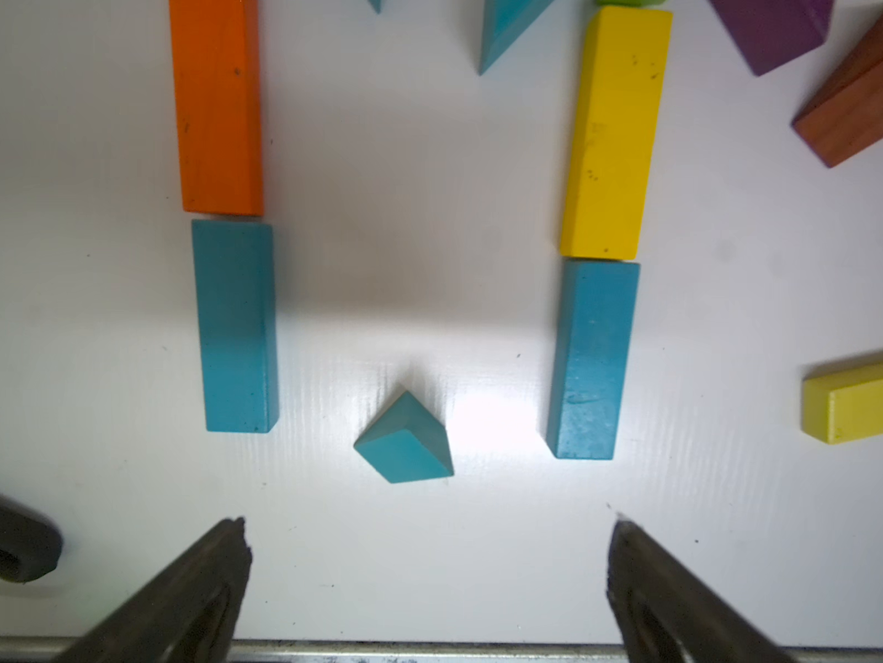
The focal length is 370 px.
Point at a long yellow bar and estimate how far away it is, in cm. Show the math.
Location: (625, 45)
Endpoints: (574, 128), (653, 139)
Apparent size = sqrt((653 - 574)^2 + (139 - 128)^2) = 80 px
Real size ≈ 3.2 cm
Distance = focal length * real size / apparent size = 370 * 3.2 / 80 = 14.8 cm
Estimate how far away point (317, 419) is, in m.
0.188
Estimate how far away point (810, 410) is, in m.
0.190
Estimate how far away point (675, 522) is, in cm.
20.5
